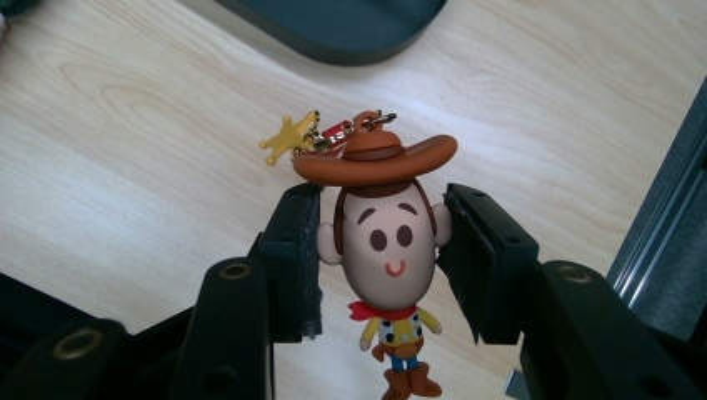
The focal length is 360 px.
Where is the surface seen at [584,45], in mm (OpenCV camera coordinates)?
(187, -125, 291)

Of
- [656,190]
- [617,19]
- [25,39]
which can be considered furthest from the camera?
[656,190]

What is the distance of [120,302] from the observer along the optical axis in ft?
0.809

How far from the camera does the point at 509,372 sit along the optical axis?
0.283 metres

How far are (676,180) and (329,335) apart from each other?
48.18 inches

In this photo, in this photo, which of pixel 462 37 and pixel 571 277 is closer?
pixel 571 277

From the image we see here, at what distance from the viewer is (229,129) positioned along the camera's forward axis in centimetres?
25.6

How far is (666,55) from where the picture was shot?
11.83 inches

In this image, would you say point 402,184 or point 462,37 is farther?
point 462,37

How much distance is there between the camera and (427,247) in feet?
0.288

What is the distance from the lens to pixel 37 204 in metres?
0.240

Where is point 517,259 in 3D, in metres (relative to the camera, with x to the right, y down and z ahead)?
(0.033, 0.012, 0.072)

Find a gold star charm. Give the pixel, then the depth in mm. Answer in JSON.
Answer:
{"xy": [287, 139], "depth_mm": 256}

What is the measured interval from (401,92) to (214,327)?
0.803 ft

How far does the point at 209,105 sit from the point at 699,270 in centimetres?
137.8

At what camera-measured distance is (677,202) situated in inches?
40.61

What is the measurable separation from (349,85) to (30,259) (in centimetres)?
24.7

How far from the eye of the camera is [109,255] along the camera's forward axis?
24.6cm
